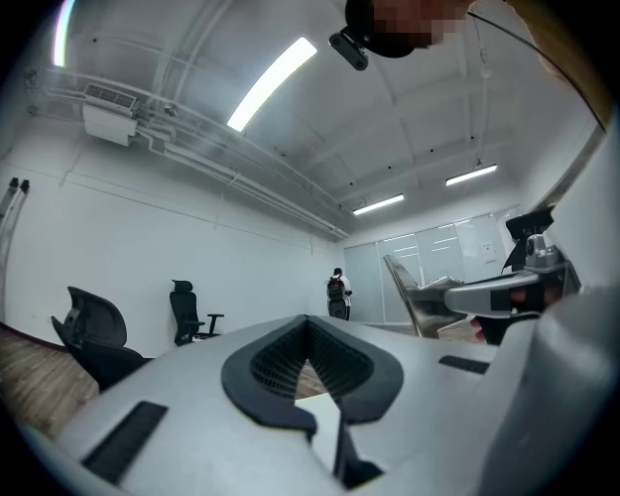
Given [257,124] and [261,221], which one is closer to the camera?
[257,124]

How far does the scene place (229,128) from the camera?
4.624 feet

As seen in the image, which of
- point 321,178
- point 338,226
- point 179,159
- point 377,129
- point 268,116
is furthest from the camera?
point 338,226

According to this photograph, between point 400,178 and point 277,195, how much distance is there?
10.019 ft

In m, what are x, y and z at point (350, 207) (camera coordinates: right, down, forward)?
(1.370, -1.349, 4.838)

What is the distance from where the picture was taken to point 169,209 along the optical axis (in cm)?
160.2

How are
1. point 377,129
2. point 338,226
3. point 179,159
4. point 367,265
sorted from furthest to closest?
point 338,226, point 367,265, point 377,129, point 179,159

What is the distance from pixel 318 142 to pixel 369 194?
2.340 metres

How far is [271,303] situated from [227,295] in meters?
0.891

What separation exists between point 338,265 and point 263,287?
297.2 cm

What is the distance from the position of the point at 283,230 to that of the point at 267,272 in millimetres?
1057

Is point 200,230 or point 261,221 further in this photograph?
point 261,221

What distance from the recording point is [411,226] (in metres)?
3.829

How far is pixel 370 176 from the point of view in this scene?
357.7 centimetres

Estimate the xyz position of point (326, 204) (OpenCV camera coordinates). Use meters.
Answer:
(0.468, -1.194, 4.018)

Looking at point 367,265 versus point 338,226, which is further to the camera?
point 338,226

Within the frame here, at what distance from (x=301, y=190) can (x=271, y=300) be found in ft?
8.975

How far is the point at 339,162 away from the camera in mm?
3131

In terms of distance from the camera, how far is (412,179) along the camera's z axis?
343.1 centimetres

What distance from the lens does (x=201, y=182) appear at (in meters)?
2.039

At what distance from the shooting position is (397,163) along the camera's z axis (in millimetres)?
3074

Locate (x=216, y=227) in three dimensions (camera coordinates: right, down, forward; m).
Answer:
(-1.522, -0.330, 2.189)

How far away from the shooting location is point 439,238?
10.725ft
